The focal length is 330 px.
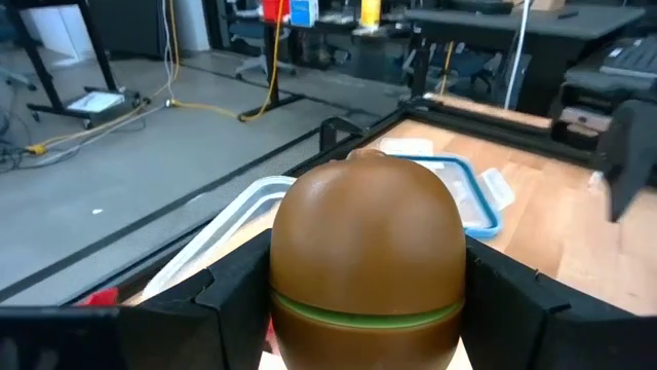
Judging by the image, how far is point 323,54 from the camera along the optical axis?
376.7 cm

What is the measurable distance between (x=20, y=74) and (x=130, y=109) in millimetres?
1148

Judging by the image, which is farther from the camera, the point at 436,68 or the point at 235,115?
the point at 235,115

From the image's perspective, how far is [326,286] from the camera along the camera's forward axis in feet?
0.244

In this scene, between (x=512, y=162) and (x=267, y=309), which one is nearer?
(x=267, y=309)

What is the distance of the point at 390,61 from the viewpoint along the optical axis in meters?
3.427

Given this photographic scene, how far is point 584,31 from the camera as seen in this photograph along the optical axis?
2.277ft

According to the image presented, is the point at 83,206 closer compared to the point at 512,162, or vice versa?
the point at 512,162

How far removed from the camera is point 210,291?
0.216 feet

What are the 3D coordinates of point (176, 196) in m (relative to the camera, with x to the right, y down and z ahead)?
(-0.877, 0.046, 1.866)

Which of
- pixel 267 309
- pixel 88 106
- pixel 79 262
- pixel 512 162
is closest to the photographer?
pixel 267 309

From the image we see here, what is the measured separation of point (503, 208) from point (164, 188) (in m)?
1.938

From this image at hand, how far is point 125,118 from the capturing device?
276.2 cm

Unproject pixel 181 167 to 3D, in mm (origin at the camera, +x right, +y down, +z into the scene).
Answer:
(-971, -139, 2138)

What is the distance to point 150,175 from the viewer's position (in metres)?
2.049

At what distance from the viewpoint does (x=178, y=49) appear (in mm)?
4197

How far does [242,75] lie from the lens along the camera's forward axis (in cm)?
379.9

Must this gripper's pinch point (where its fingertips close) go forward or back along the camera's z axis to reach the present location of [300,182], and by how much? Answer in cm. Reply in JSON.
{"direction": "back", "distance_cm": 2.1}

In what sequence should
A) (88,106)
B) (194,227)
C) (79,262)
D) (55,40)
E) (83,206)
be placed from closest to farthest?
1. (194,227)
2. (79,262)
3. (83,206)
4. (88,106)
5. (55,40)

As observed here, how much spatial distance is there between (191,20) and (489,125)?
4.591m

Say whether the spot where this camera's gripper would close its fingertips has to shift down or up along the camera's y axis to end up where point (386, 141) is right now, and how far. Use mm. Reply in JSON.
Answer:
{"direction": "up", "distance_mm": 92}

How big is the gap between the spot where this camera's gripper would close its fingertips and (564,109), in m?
0.236

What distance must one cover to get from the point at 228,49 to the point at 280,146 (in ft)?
9.371

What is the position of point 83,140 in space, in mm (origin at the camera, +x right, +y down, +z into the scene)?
(-1837, -357, 2437)

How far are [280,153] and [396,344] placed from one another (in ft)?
7.454

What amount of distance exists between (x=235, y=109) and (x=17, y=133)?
161.3 centimetres

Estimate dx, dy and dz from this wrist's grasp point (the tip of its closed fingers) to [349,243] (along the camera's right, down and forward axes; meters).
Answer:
(-0.006, -0.007, -0.035)
